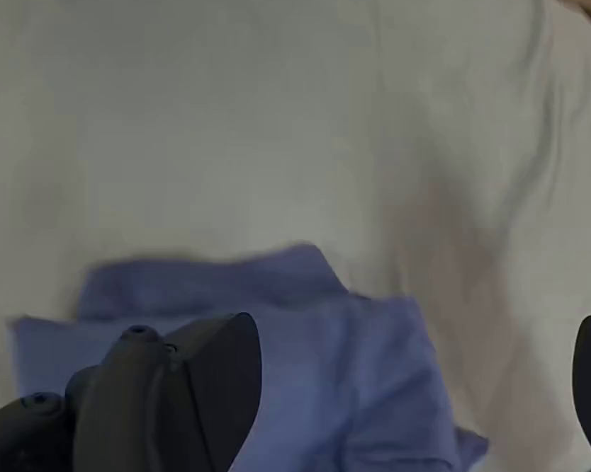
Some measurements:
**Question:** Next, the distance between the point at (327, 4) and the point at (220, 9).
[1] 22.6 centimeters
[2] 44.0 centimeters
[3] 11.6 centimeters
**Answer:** 3

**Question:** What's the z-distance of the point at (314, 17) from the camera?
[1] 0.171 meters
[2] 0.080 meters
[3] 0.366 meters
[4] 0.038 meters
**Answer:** 3

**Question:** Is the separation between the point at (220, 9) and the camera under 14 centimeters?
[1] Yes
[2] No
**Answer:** 2

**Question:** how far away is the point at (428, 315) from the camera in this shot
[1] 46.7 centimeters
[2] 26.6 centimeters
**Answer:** 2

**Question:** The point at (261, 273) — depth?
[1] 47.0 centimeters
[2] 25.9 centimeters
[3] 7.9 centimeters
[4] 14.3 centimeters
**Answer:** 2

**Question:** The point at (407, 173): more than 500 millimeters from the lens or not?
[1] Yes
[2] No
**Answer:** 2

